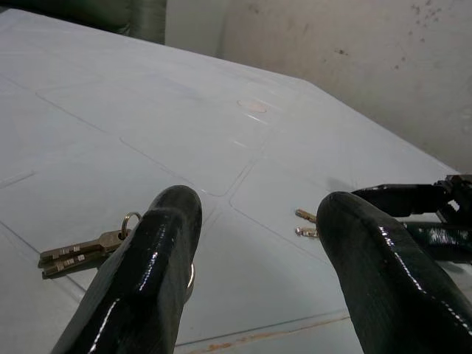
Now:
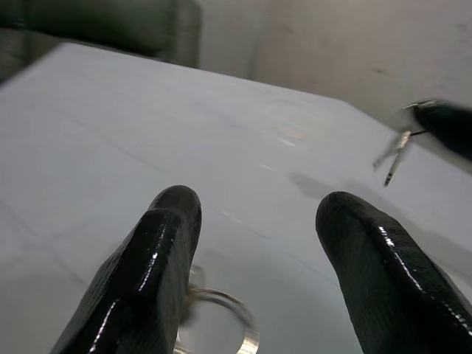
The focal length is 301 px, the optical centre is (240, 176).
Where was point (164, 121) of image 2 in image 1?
[124, 91]
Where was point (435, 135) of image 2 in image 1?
moved
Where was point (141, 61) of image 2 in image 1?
[100, 34]
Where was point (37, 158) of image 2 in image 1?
out of view
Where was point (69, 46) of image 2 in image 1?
[17, 13]
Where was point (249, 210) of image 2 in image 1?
[208, 173]
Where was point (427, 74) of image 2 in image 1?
[386, 55]
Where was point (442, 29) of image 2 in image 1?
[399, 12]
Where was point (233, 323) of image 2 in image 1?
hidden
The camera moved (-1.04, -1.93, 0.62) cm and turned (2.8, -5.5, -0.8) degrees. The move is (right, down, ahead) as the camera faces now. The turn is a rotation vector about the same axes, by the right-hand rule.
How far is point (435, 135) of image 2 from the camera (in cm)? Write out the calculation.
Same point in image 1: it moved, so can't triangulate
Depth ≈ 20.5 cm
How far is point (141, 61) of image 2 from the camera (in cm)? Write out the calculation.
Same point in image 1: (100, 34)
Lens distortion: small
Without the rotation = (100, 34) rotated by (-2.8, 5.5, 0.8) degrees = (138, 55)
Parallax in y = 55 - 61 = -6 px, too small to triangulate
Depth ≈ 68.6 cm
